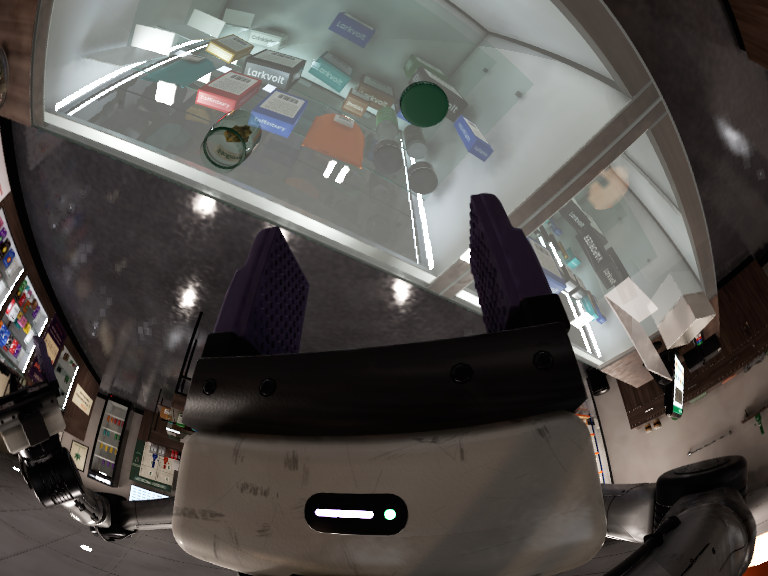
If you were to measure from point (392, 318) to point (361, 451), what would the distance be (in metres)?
2.397

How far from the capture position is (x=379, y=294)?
221.3 centimetres

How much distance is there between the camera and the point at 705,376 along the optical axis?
201.1 centimetres

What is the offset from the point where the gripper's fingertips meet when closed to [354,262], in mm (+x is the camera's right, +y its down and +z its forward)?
(-182, -141, 1836)

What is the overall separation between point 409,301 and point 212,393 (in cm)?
222.4

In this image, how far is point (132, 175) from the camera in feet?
4.431

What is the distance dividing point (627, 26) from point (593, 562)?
4.236 metres

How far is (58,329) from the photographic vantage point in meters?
2.347

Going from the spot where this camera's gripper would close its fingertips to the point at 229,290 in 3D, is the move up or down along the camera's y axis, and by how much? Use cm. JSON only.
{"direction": "down", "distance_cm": 1.9}

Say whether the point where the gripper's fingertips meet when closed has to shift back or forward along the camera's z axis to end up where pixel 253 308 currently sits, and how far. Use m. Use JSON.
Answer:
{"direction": "back", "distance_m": 0.035}

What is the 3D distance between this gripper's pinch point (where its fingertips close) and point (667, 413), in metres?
1.317

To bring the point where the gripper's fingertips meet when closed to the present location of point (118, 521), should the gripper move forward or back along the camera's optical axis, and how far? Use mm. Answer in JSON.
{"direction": "forward", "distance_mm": 220}

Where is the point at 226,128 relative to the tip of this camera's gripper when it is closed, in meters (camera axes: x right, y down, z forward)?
(-0.175, -0.161, 0.164)

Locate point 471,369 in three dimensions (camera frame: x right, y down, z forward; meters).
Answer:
(0.018, 0.017, 0.062)

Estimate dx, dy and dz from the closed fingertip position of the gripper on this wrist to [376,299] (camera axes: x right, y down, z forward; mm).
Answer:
(-52, 100, 2126)

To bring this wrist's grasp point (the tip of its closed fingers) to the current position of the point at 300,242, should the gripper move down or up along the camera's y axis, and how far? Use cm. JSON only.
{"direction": "up", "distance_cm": 25.2}

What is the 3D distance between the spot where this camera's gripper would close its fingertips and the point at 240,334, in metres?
0.067
